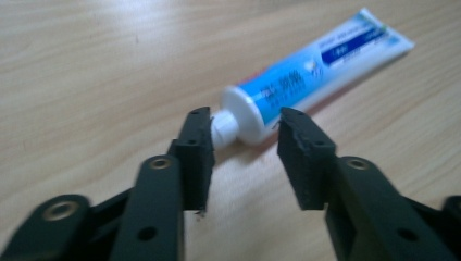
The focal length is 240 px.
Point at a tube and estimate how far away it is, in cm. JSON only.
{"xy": [362, 44], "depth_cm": 18.2}
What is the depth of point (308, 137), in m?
0.083
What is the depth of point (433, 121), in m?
0.185
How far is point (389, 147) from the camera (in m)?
0.170
